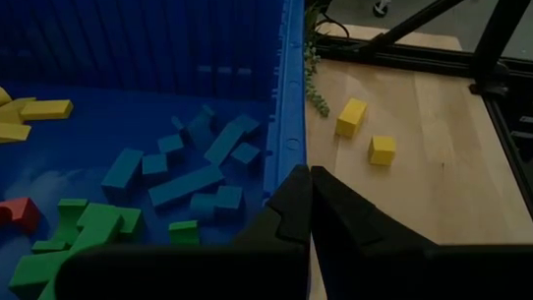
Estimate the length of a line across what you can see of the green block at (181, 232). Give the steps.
True size: about 3.1 cm
Edge pixels: (168, 232), (198, 232)
Apparent size = 198 - 168 = 30 px
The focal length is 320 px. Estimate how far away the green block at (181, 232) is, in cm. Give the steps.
Depth = focal length * true size / apparent size = 320 * 3.1 / 30 = 33.1 cm
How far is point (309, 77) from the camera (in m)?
0.580
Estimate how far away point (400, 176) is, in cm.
43.8
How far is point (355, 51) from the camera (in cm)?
65.4
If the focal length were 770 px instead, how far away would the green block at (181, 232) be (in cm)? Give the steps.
Depth = focal length * true size / apparent size = 770 * 3.1 / 30 = 79.6 cm
